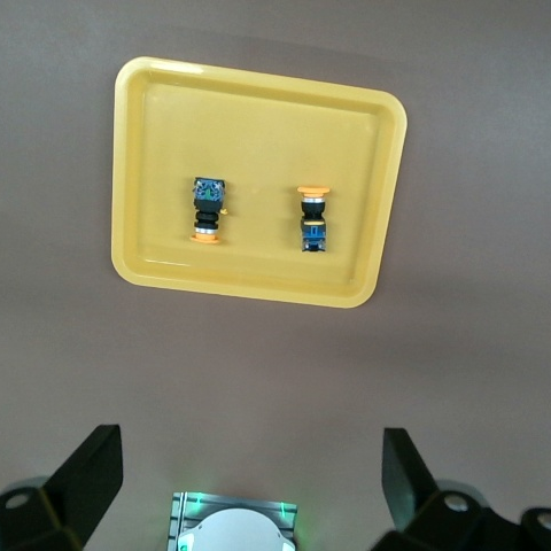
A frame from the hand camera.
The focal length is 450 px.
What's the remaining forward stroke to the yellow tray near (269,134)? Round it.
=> 0.40 m
